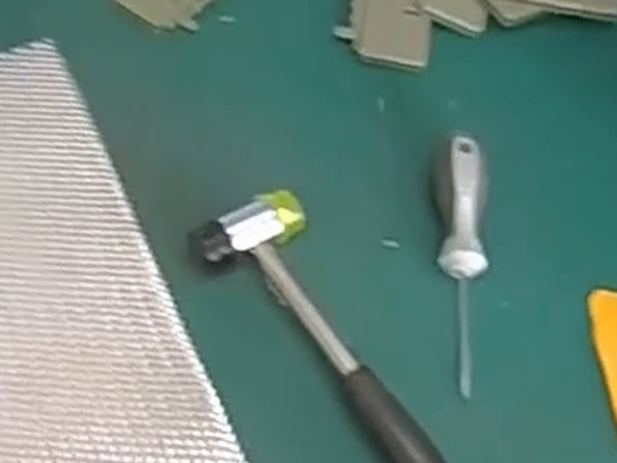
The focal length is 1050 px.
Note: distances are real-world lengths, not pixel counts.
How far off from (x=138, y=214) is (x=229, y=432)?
5.14 inches

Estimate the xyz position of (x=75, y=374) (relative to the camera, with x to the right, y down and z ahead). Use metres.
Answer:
(-0.117, 0.072, 0.517)

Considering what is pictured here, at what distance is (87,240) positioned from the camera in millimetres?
549

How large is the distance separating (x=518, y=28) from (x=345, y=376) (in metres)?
0.29

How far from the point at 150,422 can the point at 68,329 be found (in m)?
0.07

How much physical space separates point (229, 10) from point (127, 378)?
26.0cm

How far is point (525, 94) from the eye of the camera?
27.39 inches

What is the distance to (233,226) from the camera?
1.801 feet

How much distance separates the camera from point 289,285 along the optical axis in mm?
547

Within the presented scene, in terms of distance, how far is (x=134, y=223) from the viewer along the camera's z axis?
1.815 feet

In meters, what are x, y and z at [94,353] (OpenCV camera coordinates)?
(-0.109, 0.062, 0.522)

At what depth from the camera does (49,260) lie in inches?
21.43

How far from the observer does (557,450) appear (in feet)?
2.35

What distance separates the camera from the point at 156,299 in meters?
0.54

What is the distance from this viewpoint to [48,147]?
22.52 inches

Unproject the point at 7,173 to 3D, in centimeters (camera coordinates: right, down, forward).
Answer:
(-16.4, -3.1, 56.4)

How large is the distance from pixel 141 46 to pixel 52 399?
230 mm
